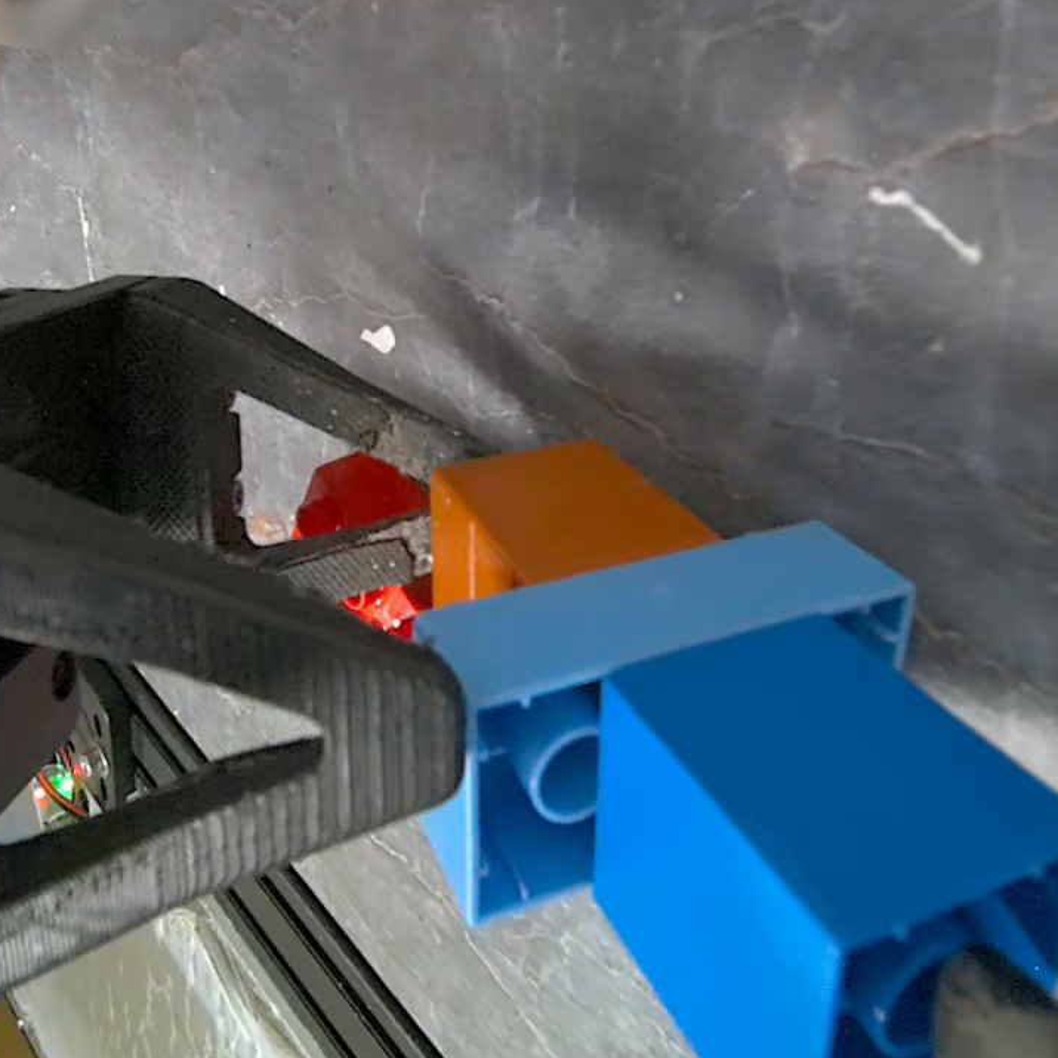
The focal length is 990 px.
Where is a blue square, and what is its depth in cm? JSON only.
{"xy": [789, 893], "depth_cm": 8.7}
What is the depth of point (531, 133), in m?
0.17
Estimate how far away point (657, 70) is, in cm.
14.7
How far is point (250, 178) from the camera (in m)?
0.23
